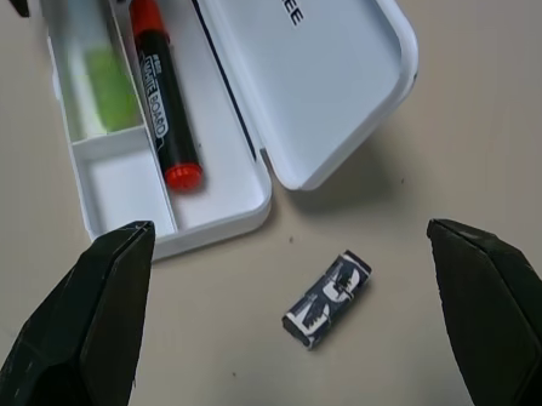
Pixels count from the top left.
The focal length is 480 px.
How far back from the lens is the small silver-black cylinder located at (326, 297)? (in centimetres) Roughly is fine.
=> I'd say 20 centimetres.
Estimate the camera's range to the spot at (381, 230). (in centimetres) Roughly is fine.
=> Maybe 23 centimetres.
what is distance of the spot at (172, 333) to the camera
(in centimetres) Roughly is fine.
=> I'd estimate 20 centimetres.
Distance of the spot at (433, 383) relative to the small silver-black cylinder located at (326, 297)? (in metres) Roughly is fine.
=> My estimate is 0.06 metres.
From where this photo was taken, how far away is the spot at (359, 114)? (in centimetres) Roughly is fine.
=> Its depth is about 18 centimetres.
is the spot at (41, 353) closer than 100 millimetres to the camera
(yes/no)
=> yes
